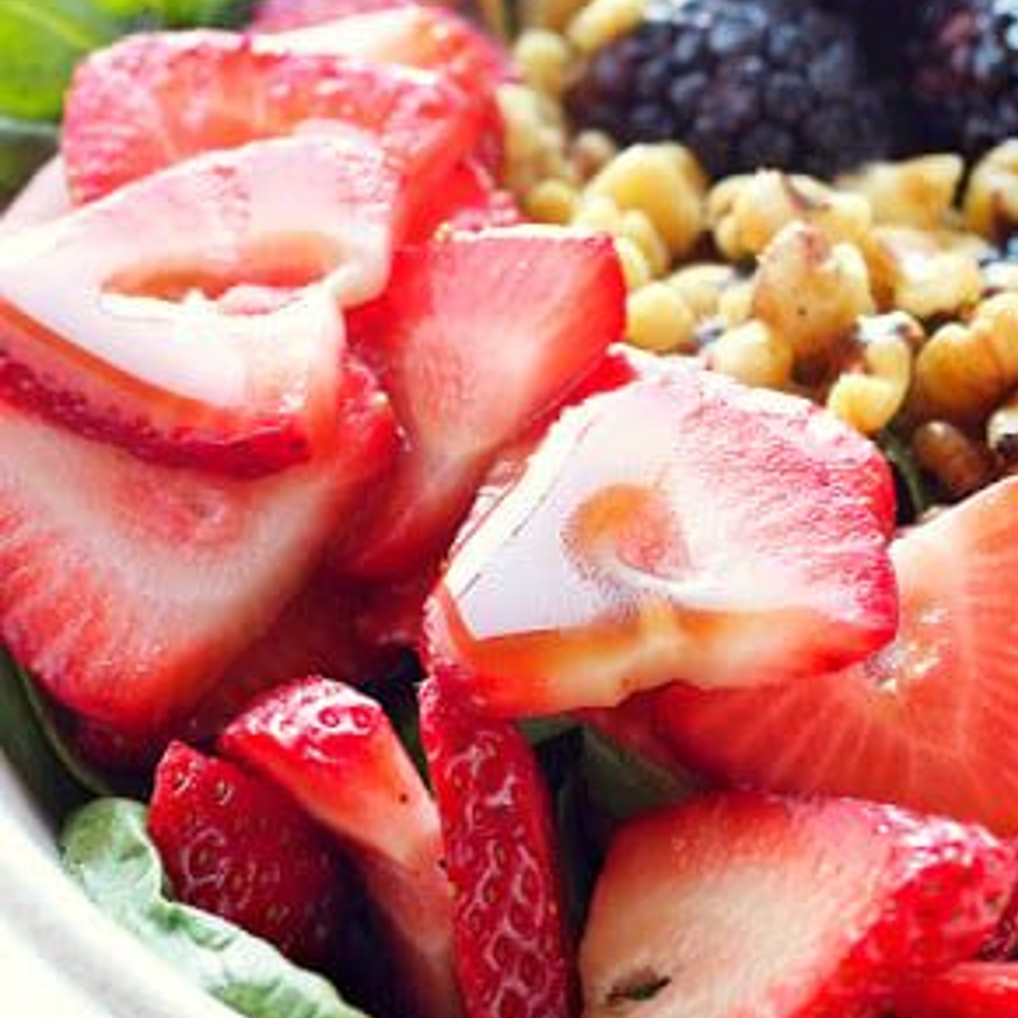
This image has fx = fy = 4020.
[request] For my depth test, please say which of the surface at (554, 5) and the strawberry slice with white center located at (669, 547) is the farther object.
[reply] the surface at (554, 5)
[request] Compute the depth of the surface at (529, 540) in camera coordinates.
[reply] 11.4 inches
[request] How far is the surface at (50, 460) from where the picture was taken?
[reply] 12.0 inches
[request] Camera-to-surface at (61, 421) range?
[reply] 12.0 inches
[request] How far would I have to move to get from the strawberry slice with white center located at (669, 547) to the surface at (50, 460) in a straight line?
[reply] 2.0 inches
[request] Estimate, in the real 3D scene, the distance from the surface at (554, 5) to the surface at (61, 421).
[reply] 3.7 inches
